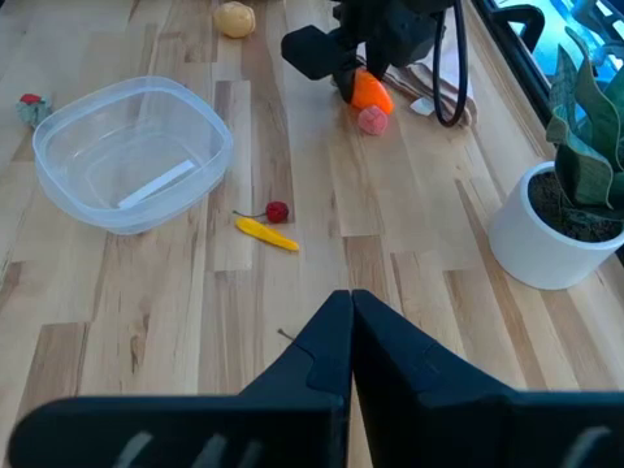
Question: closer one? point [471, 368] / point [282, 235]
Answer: point [471, 368]

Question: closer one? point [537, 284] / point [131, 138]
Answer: point [537, 284]

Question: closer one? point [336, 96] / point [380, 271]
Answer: point [380, 271]

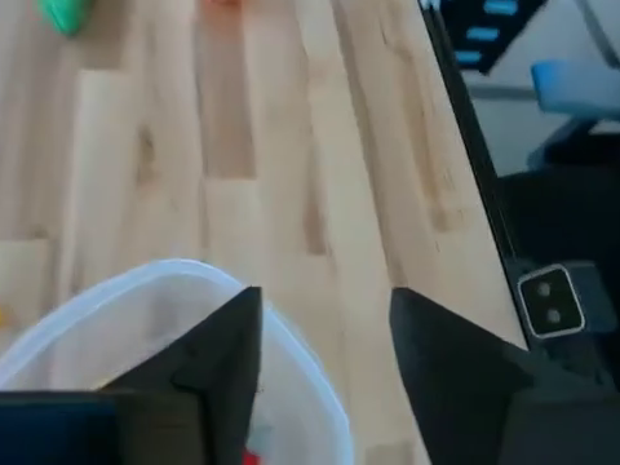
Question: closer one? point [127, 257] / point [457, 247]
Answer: point [127, 257]

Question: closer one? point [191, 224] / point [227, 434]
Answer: point [227, 434]

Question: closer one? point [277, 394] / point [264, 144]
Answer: point [277, 394]

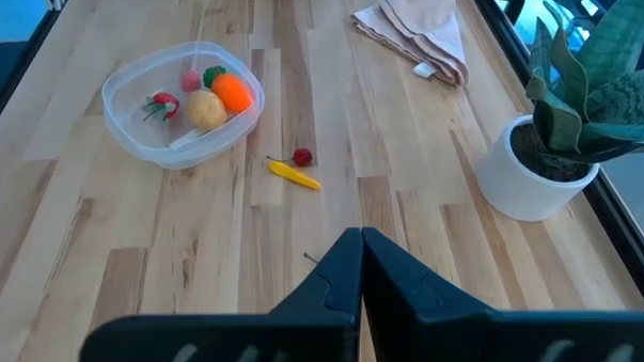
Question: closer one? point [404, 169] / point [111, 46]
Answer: point [404, 169]

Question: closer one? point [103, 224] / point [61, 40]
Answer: point [103, 224]

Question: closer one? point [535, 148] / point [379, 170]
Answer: point [535, 148]

